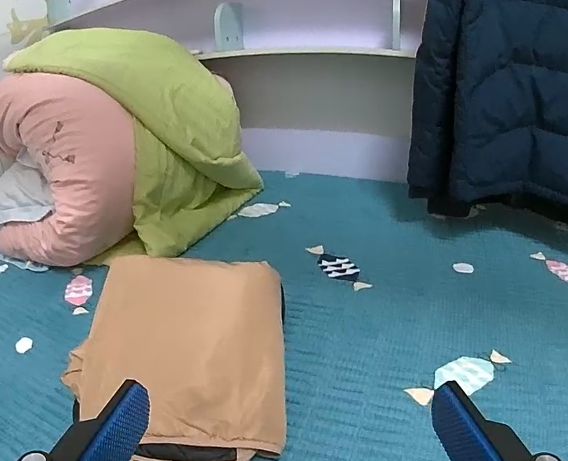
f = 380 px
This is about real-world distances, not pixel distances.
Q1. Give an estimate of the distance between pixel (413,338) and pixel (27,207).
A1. About 83.1 cm.

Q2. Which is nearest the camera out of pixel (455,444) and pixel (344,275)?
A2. Pixel (455,444).

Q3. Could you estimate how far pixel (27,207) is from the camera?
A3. About 71.6 cm.

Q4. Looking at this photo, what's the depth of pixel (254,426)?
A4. About 35.7 cm.

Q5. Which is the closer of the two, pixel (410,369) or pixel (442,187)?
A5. Pixel (410,369).

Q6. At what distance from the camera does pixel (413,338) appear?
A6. About 54.8 cm.

